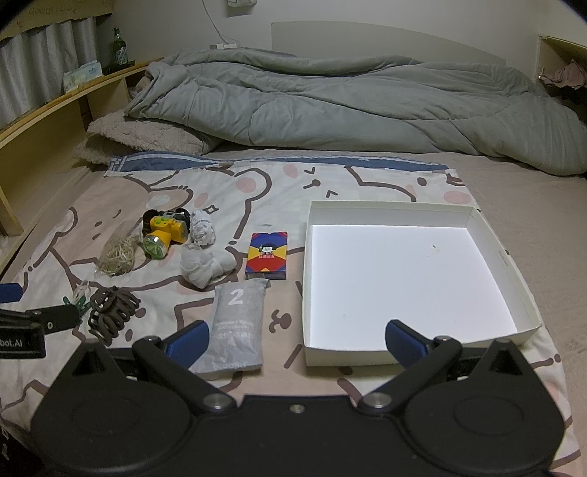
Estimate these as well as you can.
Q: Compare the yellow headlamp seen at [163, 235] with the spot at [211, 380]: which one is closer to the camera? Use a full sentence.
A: In the comparison between the yellow headlamp seen at [163, 235] and the spot at [211, 380], the closer to the camera is the spot at [211, 380].
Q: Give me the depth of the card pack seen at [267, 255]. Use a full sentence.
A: The distance from the camera to the card pack seen at [267, 255] is 41.4 centimetres.
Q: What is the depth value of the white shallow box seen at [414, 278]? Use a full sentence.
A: The camera is separated from the white shallow box seen at [414, 278] by 38.5 centimetres.
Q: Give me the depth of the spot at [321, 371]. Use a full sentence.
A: The camera sees the spot at [321, 371] at a depth of 29.6 centimetres.
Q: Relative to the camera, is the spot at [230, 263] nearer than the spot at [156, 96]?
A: Yes.
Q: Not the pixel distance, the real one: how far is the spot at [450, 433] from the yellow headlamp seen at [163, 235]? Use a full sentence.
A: The estimated distance from the yellow headlamp seen at [163, 235] to the spot at [450, 433] is 49.6 centimetres.
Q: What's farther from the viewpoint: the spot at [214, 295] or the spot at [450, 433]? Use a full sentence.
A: Seen from the camera, of the spot at [214, 295] and the spot at [450, 433] the further one is the spot at [214, 295].
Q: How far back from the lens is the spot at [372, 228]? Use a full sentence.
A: The camera sees the spot at [372, 228] at a depth of 47.0 centimetres.
